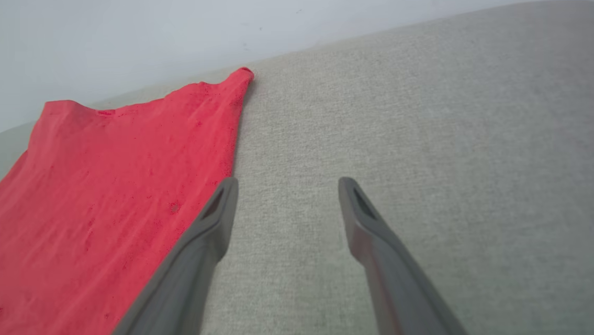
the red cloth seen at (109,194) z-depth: 9.2 inches.
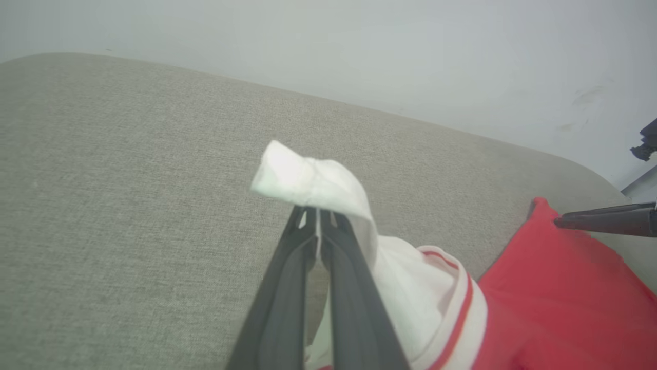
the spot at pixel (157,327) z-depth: 5.2 inches.
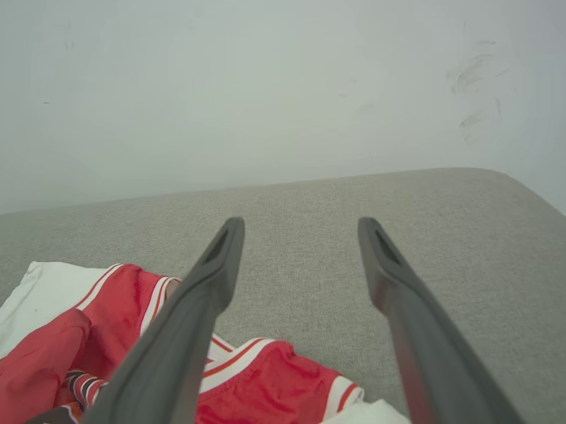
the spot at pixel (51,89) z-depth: 22.8 inches.
